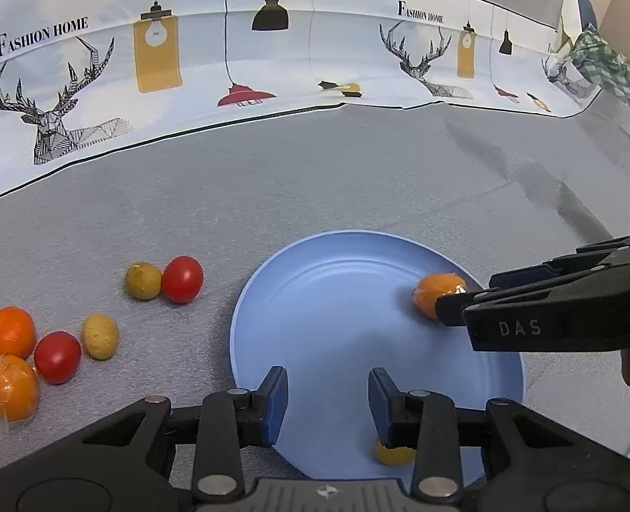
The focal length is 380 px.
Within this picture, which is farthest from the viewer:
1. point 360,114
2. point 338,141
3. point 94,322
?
point 360,114

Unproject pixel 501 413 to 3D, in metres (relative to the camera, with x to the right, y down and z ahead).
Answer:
(0.048, 0.040, 0.081)

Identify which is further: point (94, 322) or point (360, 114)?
point (360, 114)

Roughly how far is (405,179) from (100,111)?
1.271 feet

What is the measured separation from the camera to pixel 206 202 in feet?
1.076

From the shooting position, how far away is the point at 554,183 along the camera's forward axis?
440 mm

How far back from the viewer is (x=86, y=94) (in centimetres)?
40.0

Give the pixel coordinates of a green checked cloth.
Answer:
(628,79)

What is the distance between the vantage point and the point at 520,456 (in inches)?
2.37

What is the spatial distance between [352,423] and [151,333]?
146 millimetres

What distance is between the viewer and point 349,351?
24.8 centimetres

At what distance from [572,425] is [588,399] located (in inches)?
1.50

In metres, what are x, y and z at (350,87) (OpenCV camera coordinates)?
(0.050, -0.247, 0.512)

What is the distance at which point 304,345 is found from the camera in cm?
24.5

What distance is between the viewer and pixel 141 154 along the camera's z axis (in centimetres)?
35.9

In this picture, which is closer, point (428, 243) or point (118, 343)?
point (118, 343)

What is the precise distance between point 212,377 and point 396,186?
10.80 inches

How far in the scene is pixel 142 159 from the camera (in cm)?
35.5

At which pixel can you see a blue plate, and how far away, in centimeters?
(320, 311), 26.5 centimeters

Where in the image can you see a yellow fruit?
[393,454]
